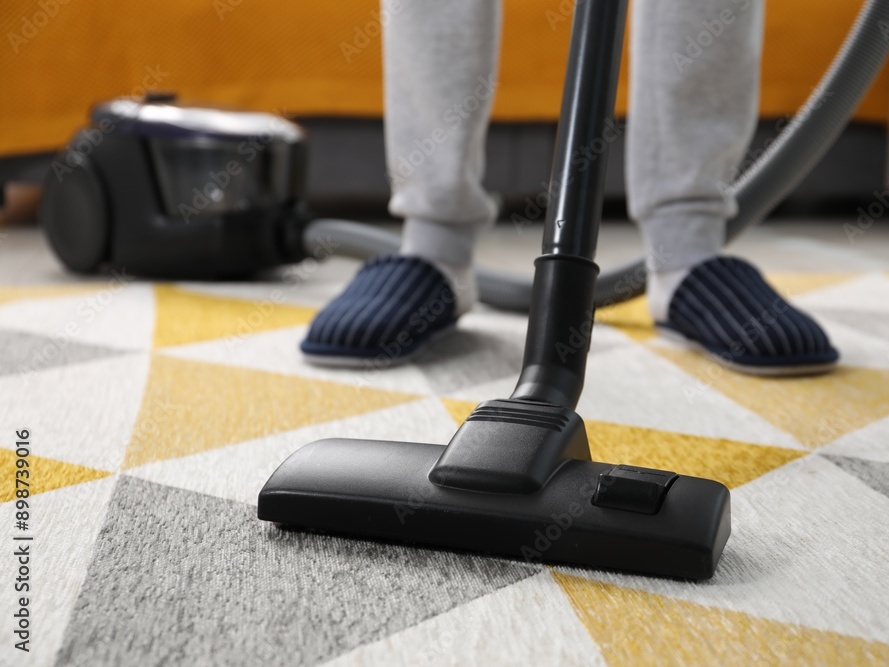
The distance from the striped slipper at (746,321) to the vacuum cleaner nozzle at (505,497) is 40.7 cm.
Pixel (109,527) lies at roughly 84.3 cm from the camera.
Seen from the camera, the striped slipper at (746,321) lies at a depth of 115.3 cm.
